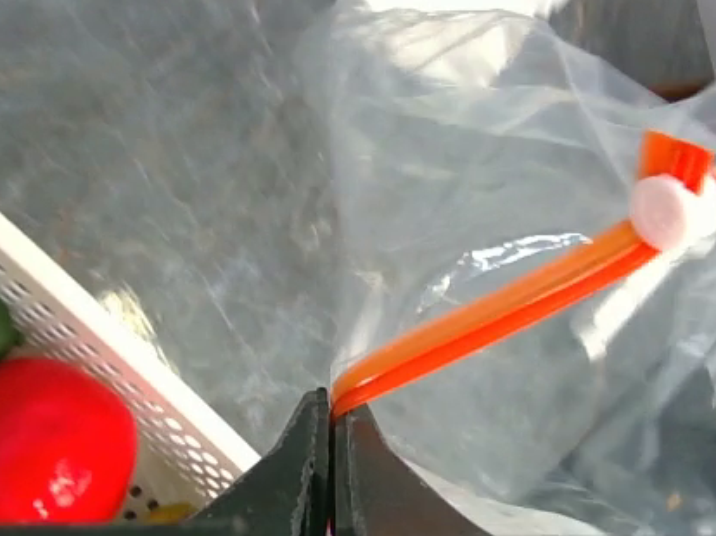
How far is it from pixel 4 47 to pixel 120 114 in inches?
2.26

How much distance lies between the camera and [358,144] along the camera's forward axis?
0.42 m

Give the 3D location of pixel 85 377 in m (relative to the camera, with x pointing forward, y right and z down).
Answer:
(0.262, -0.108, 0.043)

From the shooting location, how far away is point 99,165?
0.33 meters

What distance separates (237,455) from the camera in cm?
27.3

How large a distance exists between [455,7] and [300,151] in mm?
157

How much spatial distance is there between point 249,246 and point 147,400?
0.414 ft

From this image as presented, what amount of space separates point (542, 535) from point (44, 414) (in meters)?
0.38

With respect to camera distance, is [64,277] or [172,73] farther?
[172,73]

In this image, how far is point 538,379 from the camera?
20.65 inches

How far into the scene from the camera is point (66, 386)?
251 mm

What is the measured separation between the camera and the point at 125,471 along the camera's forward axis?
0.27m

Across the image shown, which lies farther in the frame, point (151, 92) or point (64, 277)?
point (151, 92)

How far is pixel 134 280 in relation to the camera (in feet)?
1.11

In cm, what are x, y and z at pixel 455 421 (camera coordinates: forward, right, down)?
(47.2, 6.8, 10.8)

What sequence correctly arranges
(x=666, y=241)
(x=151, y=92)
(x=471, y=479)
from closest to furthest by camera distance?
(x=666, y=241) < (x=151, y=92) < (x=471, y=479)

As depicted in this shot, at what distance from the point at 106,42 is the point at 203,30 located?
0.176ft

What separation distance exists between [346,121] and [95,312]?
223mm

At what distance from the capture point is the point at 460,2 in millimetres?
464

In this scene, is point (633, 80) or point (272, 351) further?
point (633, 80)

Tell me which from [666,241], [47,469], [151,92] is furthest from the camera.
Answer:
[151,92]

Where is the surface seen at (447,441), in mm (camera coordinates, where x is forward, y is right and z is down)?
(467, 62, 121)

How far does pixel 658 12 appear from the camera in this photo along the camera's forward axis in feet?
2.03
